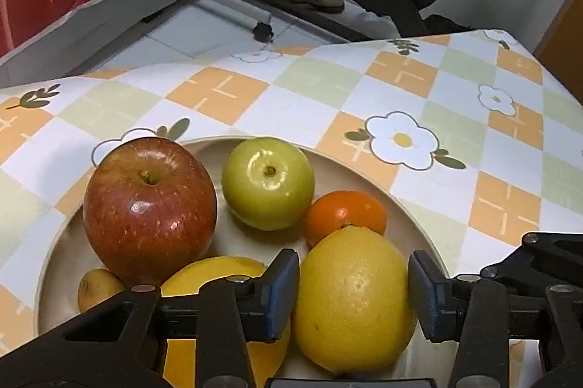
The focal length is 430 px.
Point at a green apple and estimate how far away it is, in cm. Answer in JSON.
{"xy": [269, 178], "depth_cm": 20.2}
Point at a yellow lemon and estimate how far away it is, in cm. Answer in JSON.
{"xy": [352, 313], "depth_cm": 13.9}
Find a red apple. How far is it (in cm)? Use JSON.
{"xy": [151, 197], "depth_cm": 16.0}
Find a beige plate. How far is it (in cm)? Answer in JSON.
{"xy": [71, 259], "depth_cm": 16.6}
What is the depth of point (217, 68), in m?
0.314
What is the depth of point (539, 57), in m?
0.713
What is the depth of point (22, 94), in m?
0.247
